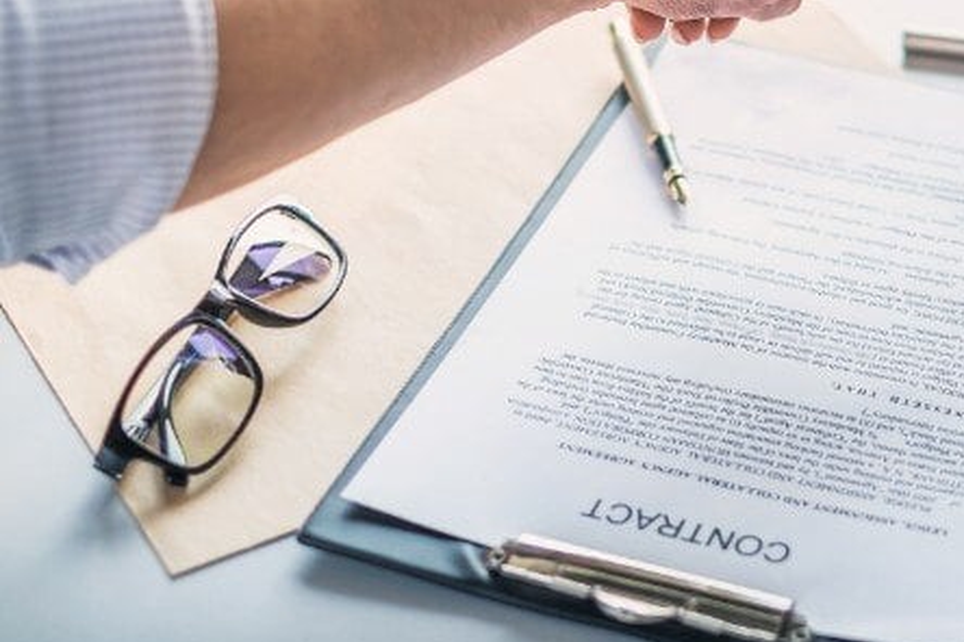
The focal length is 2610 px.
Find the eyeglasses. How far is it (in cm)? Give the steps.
Pixel: (211, 356)
Edges: (118, 478), (313, 217)
Span in pixels = sqrt((313 - 118)^2 + (478 - 217)^2) = 326 px
True span: about 11.7 cm
Distance = focal length * true span / span in pixels = 2610 * 11.7 / 326 = 93.7 cm
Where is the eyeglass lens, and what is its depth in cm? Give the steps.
Pixel: (192, 397)
Edges: (157, 454), (226, 335)
Span in pixels = sqrt((226 - 157)^2 + (454 - 335)^2) = 138 px
True span: about 4.9 cm
Distance = focal length * true span / span in pixels = 2610 * 4.9 / 138 = 92.7 cm
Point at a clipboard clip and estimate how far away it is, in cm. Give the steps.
Pixel: (650, 591)
Edges: (489, 551), (810, 634)
Span in pixels = sqrt((810 - 489)^2 + (634 - 551)^2) = 332 px
True span: about 10.8 cm
Distance = focal length * true span / span in pixels = 2610 * 10.8 / 332 = 84.9 cm
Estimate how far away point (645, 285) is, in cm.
96.5
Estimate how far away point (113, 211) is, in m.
0.880
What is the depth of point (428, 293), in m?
0.970
